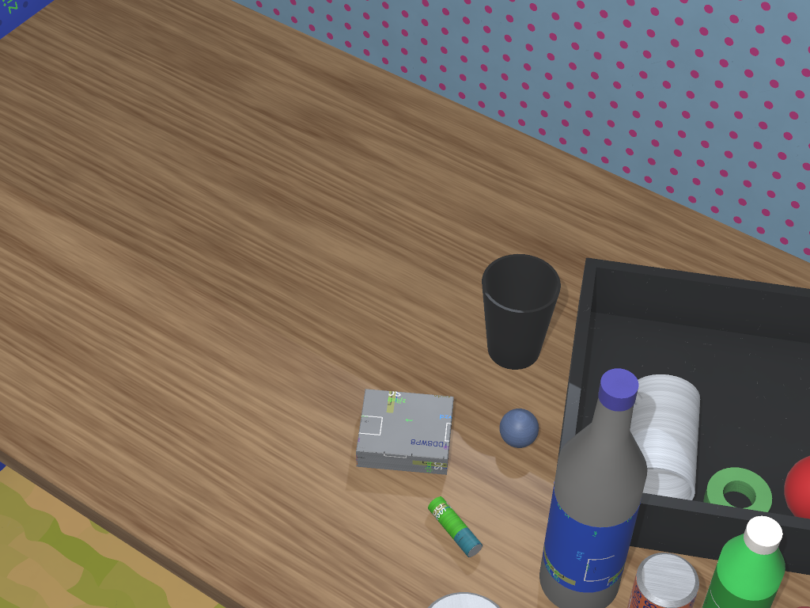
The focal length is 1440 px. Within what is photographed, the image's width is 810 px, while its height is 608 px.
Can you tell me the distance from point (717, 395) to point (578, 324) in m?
0.170

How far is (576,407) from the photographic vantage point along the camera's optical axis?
1404mm

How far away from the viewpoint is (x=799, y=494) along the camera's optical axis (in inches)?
53.74

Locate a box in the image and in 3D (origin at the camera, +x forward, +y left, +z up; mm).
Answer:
[405, 431], at (1439, 0, -128)

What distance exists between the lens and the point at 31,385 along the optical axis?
1506 millimetres

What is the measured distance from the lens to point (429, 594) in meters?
1.352

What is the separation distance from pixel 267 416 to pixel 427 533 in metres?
0.214

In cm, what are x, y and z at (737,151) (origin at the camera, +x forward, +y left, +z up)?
(170.7, -39.4, 18.0)

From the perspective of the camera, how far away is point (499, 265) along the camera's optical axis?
149.2 cm

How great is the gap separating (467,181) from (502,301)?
236 mm

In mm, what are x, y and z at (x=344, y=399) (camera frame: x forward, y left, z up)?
(1501, 63, -99)

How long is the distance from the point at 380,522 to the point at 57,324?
0.431 metres

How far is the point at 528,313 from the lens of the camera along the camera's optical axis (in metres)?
1.442

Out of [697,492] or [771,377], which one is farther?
[771,377]

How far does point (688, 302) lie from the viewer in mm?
1541

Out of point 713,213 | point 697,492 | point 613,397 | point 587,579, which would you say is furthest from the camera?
point 713,213

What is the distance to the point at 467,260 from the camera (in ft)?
5.353

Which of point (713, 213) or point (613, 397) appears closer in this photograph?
point (613, 397)

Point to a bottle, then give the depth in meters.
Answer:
(595, 502), 1.201 meters
